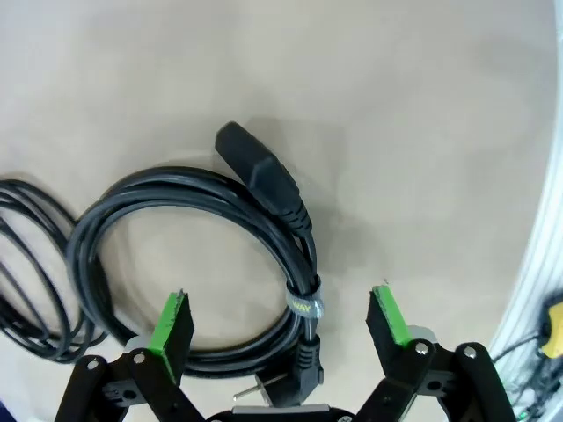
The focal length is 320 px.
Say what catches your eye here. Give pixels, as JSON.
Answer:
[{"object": "thick black cable coil", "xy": [176, 186]}]

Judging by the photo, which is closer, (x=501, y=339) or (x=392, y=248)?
(x=392, y=248)

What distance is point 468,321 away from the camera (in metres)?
0.187

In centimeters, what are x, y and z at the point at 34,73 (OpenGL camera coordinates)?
(-14.9, 8.7, -13.7)

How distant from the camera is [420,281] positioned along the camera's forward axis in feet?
0.577

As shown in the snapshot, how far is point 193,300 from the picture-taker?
185 mm

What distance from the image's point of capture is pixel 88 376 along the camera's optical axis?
8.0cm

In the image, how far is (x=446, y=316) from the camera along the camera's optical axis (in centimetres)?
18.5

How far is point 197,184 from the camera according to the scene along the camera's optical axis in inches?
5.43

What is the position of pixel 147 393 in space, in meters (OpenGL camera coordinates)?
(-0.039, -0.052, -0.078)

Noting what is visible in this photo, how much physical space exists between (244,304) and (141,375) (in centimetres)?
10.2

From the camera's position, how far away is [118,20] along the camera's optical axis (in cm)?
12.9

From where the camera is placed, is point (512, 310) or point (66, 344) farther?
point (512, 310)

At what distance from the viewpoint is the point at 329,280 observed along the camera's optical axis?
17.7 cm

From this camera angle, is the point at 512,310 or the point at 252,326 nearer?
the point at 252,326

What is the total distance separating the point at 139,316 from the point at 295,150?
0.147 meters

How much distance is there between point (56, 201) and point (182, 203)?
0.097m

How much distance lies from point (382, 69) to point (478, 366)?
0.132 metres
